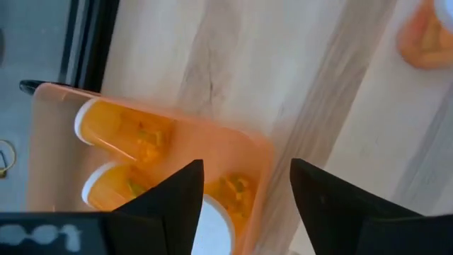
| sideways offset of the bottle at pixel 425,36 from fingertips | right: 10.2 cm |
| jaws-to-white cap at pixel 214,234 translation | left: 1.7 cm / down: 3.4 cm / back: 0.6 cm |
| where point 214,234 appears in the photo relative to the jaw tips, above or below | below |
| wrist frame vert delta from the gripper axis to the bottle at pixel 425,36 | up: 6.1 cm |
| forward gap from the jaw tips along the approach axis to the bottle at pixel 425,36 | 4.3 cm |
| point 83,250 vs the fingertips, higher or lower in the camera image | lower |
